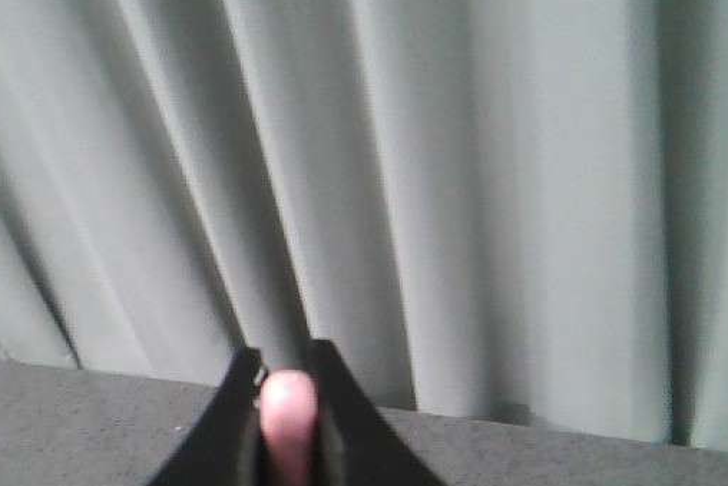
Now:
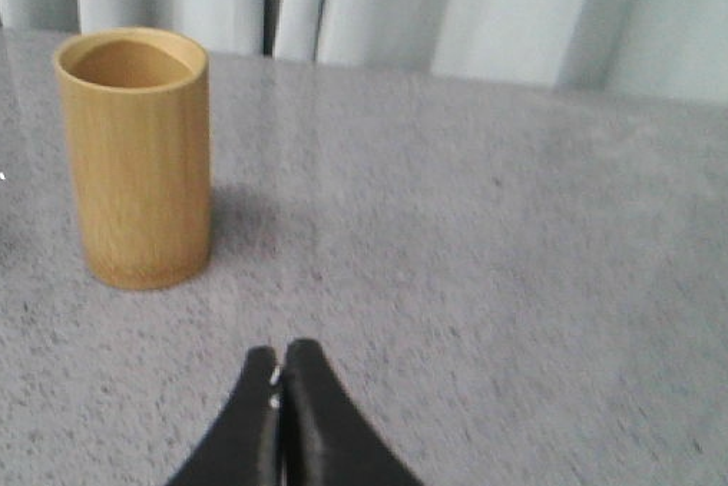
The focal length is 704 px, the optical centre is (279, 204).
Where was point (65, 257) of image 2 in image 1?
out of view
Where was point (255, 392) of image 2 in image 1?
on the gripper
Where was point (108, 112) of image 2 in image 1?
out of view
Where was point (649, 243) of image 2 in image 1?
out of view
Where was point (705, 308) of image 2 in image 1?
out of view
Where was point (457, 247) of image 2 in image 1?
out of view
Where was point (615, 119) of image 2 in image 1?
out of view
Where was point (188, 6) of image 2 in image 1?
[551, 374]
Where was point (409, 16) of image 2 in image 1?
out of view
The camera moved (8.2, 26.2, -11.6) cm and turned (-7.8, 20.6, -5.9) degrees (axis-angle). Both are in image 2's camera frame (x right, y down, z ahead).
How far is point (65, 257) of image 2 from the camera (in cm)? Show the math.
In image 1: out of view, so can't triangulate
Depth ≈ 43.2 cm
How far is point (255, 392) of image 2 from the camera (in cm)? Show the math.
In image 1: it moves with the camera, so can't triangulate
Depth ≈ 9.5 cm
